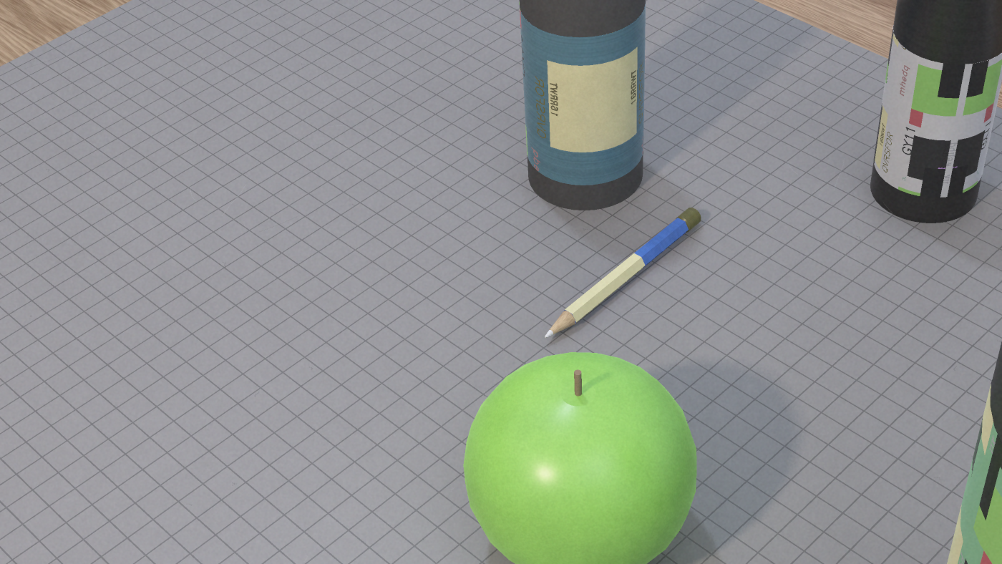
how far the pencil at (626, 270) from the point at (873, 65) Roughly 0.206 m.
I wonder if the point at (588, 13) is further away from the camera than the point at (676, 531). Yes.
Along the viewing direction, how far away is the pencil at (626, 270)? Roughly 0.652 m.
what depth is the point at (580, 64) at Roughly 0.639 m.
